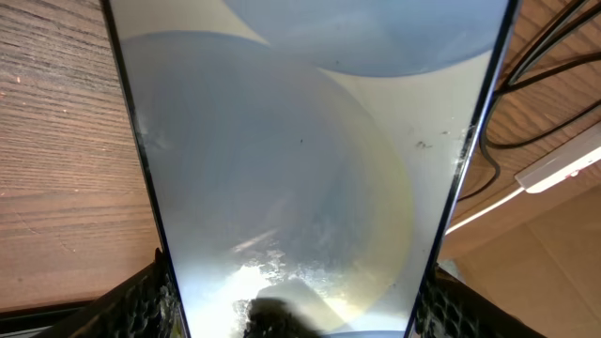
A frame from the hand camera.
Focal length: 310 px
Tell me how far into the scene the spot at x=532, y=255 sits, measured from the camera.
Roughly 0.73 m.

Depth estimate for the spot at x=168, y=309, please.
I'd estimate 0.09 m.

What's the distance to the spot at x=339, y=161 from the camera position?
Estimated at 0.07 m.

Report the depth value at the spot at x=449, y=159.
It's roughly 0.07 m from the lens.

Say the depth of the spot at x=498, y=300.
Close to 0.79 m.

